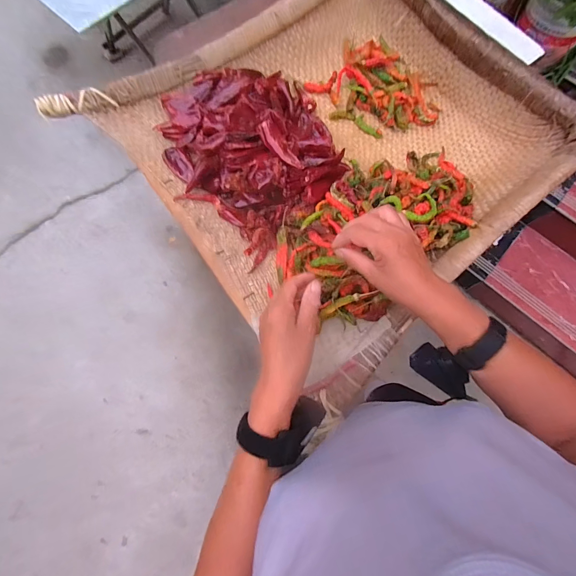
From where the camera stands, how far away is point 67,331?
1.30 meters

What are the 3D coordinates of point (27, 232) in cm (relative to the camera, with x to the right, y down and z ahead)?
(-105.0, -23.8, 142.4)

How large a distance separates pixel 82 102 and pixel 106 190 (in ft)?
3.32

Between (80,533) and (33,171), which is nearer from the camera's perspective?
(80,533)

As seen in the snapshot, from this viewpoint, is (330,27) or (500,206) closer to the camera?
(500,206)

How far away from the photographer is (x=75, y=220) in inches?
56.51

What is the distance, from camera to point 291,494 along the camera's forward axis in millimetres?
283

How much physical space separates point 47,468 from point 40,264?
0.72 meters

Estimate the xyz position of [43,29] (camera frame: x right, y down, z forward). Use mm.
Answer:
(-1236, -1335, 1687)

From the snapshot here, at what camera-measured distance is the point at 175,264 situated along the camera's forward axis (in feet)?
4.45

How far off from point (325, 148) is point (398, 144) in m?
0.16

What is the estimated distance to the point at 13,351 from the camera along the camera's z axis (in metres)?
1.29

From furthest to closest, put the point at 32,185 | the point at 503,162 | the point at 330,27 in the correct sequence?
the point at 32,185, the point at 330,27, the point at 503,162

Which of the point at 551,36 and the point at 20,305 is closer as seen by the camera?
the point at 551,36

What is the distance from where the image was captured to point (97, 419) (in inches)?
48.48

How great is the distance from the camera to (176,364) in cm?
128.2

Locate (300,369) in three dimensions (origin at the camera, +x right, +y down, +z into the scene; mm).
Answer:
(16, 80, 338)

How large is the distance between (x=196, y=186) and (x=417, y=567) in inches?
21.23

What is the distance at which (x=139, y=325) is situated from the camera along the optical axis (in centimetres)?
130.6

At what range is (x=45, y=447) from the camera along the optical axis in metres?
1.20

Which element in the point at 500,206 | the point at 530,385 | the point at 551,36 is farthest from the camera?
the point at 551,36

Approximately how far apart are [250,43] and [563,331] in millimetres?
1311

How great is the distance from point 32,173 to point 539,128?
1851mm
